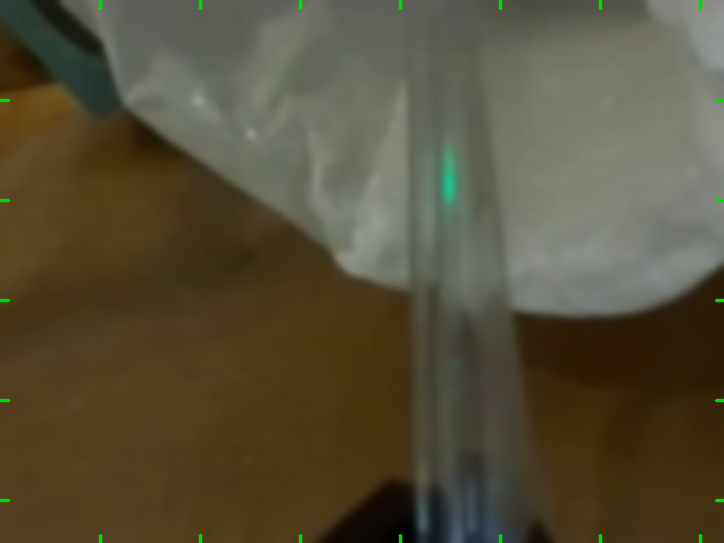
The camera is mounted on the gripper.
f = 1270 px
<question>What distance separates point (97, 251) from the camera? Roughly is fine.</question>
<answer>23 inches</answer>
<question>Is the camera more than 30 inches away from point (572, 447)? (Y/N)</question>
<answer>N</answer>
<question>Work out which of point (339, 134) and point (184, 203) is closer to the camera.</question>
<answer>point (339, 134)</answer>
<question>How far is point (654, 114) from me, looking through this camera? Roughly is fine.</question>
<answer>14 inches</answer>
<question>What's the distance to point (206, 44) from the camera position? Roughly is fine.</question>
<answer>14 inches</answer>
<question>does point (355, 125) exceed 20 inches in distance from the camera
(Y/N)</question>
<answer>N</answer>
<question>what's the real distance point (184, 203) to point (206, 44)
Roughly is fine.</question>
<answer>10 inches</answer>
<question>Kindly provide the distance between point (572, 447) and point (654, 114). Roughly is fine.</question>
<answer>4 inches</answer>
